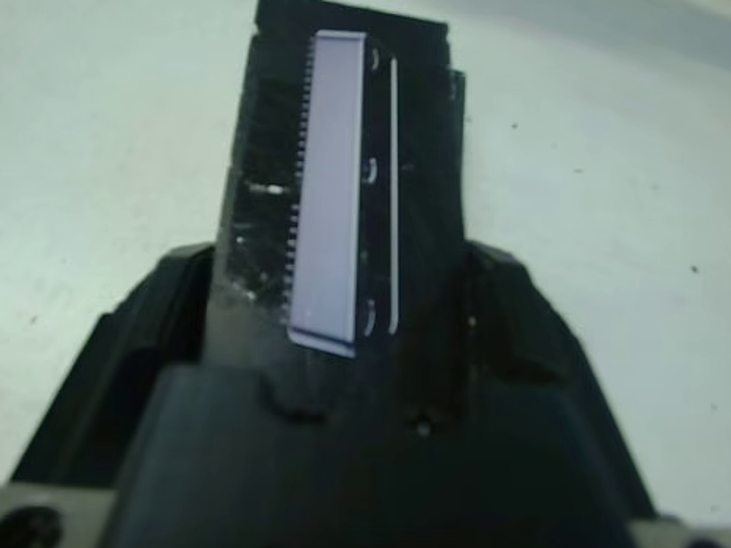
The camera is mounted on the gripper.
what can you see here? a dark object with a pale strip on it, black gripper parts around it, and a whitish surface behind.
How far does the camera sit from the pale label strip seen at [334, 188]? 109 mm
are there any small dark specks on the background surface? yes, a few.
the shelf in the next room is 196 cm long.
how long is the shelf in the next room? the shelf in the next room is 196 cm long.
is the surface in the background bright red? no, it's whitish.
